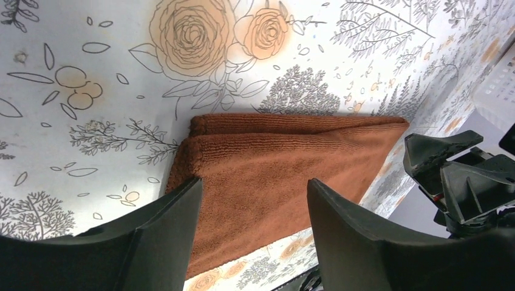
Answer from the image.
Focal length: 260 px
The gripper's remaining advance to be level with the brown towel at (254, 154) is 2cm.
